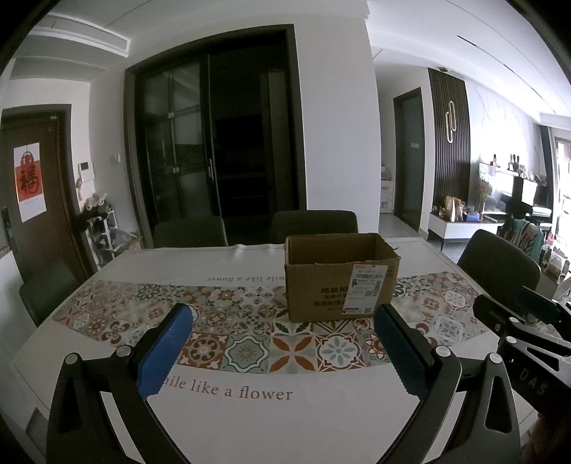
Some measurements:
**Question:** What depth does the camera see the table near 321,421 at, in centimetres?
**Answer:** About 25.0 cm.

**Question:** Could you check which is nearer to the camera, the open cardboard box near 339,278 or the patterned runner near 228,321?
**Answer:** The open cardboard box.

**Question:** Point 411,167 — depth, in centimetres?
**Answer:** About 285.2 cm.

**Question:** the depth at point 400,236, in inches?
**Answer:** About 106.8 in.

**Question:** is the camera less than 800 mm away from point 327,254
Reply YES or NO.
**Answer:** YES.

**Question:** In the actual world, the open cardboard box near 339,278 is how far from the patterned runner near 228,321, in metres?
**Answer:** About 0.274 m.

